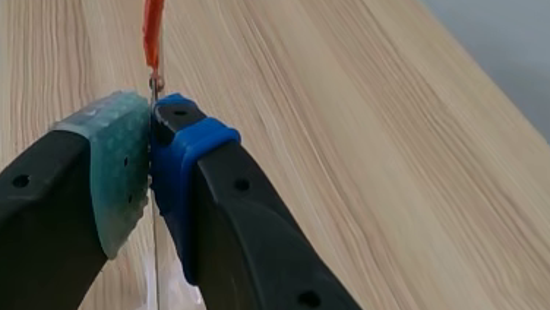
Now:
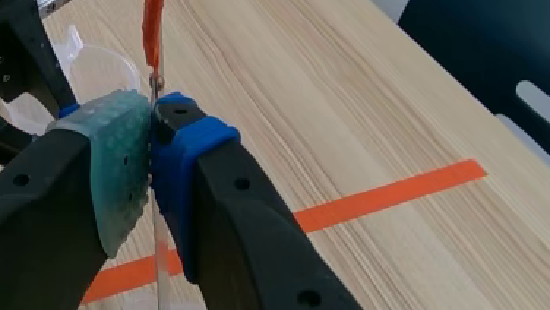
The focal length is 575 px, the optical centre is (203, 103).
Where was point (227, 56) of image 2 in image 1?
[374, 243]
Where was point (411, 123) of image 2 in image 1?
out of view
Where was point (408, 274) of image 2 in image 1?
out of view
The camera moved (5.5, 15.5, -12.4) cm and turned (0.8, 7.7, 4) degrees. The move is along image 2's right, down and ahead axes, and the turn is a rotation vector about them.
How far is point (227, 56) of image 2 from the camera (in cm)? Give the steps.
Match in image 1: (374, 243)
Lens distortion: small
Corrected for the turn = (374, 243) rotated by (-0.8, -7.7, -4) degrees = (302, 238)
Shift in y = 238 - 56 = 182 px
Pixels from centre = 238 - 103 = 135 px
Depth = (focal length * move down - pixels from centre * move ahead) / shift = (575 * 15.5 - 135 * (-12.4)) / 182 = (8912.5 - (-1674)) / 182 = 10586.5 / 182 = 58.2 cm
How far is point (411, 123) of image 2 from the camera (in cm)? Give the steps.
Match in image 1: out of view, so can't triangulate
Depth: about 53.2 cm
